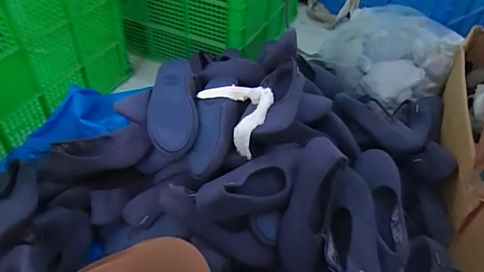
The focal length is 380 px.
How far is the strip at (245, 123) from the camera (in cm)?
78.6
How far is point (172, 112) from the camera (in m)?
0.772
